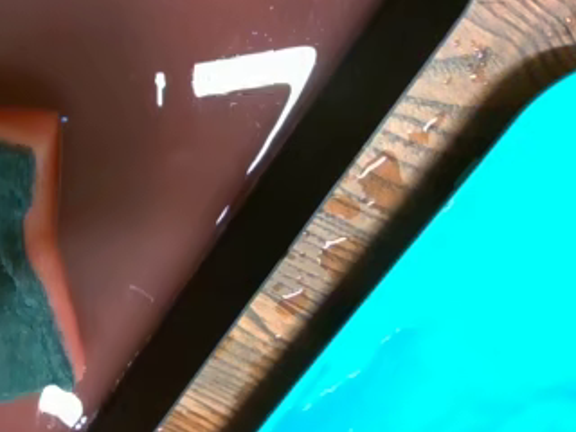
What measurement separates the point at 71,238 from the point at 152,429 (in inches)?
2.84

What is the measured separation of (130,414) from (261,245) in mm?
82

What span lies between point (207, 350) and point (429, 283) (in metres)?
0.104

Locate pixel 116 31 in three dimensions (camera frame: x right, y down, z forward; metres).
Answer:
(-0.053, -0.057, 0.178)

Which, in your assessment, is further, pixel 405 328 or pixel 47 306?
pixel 405 328

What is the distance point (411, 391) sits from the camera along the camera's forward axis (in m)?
0.269

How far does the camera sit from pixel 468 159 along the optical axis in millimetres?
237

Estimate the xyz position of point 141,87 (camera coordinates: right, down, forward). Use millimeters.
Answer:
(-47, -41, 186)

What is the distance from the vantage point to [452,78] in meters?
0.223

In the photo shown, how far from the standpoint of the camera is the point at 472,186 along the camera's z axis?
0.728 ft

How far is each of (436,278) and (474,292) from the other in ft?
0.067

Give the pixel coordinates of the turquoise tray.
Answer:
(512,328)

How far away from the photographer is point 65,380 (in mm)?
185

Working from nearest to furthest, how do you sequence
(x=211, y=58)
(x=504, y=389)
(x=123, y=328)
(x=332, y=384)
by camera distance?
(x=211, y=58), (x=123, y=328), (x=332, y=384), (x=504, y=389)

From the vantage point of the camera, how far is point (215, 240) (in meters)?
0.212

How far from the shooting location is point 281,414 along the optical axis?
0.238 m

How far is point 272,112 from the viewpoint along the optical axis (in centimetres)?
20.2

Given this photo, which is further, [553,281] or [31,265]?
[553,281]
